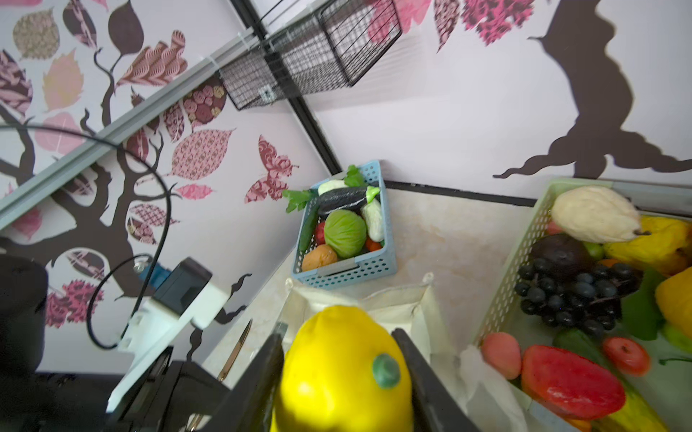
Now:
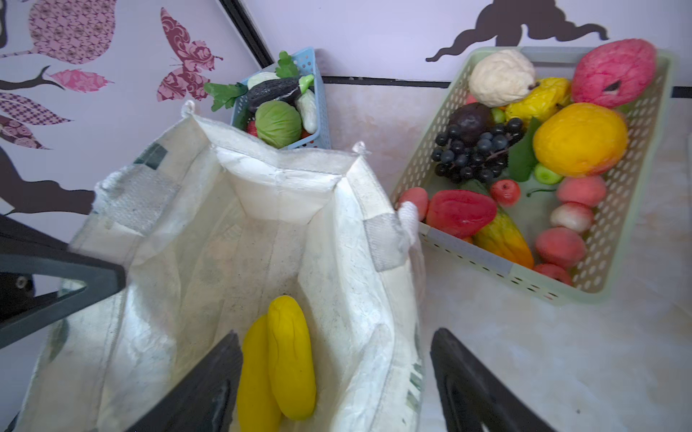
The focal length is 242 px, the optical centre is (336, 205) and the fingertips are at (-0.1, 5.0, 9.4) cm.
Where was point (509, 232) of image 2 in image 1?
[648, 424]
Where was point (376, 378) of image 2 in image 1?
out of view
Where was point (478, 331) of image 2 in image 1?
out of view
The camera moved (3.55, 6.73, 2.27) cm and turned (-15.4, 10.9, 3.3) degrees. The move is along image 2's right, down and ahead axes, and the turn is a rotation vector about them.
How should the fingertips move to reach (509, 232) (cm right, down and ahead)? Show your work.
Same point in image 1: (648, 424)
Lens distortion: small, but non-square pixels can throw off triangulation
Estimated depth ≈ 27.4 cm
Right of the camera ≈ 19.7 cm
Down from the camera ≈ 2.8 cm
From the fingertips = (right, down, depth) - fingertips = (19.7, 2.8, 27.4) - (-0.1, 5.0, 9.4) = (19.8, -2.2, 18.0) cm
Between the fingers? no
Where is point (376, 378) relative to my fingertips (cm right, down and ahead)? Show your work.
Same point in image 1: out of view, so can't triangulate
Estimated depth ≈ 17.8 cm
Right of the camera ≈ 2.9 cm
Down from the camera ≈ 12.0 cm
From the fingertips = (right, down, depth) - fingertips = (2.9, 12.0, 17.8) - (-0.1, 5.0, 9.4) = (3.0, 7.0, 8.4) cm
Between the fingers? no
